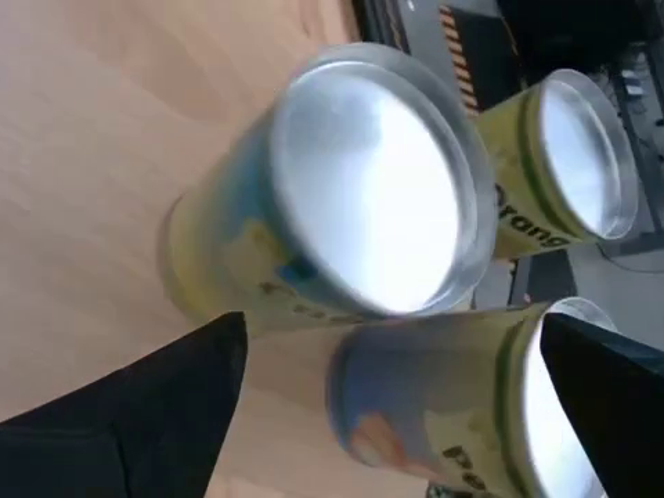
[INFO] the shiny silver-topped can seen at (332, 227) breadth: 6.7 centimetres
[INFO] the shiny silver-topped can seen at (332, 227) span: 11.4 centimetres
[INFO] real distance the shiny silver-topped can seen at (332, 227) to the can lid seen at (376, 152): 2.6 centimetres
